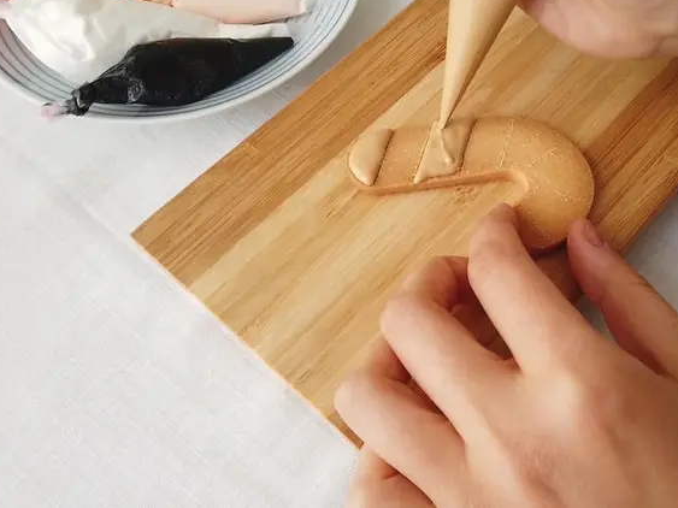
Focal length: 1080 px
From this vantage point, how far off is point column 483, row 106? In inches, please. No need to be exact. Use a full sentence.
Seen from the camera, point column 483, row 106 lies at a depth of 16 inches.
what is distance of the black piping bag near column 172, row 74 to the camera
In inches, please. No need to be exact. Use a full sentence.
Measured from the camera, the black piping bag near column 172, row 74 is 15 inches away.
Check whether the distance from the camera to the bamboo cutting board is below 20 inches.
yes
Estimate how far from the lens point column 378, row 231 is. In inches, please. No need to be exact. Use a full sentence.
The range from the camera to point column 378, row 231 is 15 inches.
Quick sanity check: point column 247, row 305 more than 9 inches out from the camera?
yes
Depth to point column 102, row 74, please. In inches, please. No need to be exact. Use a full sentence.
Seen from the camera, point column 102, row 74 lies at a depth of 15 inches.
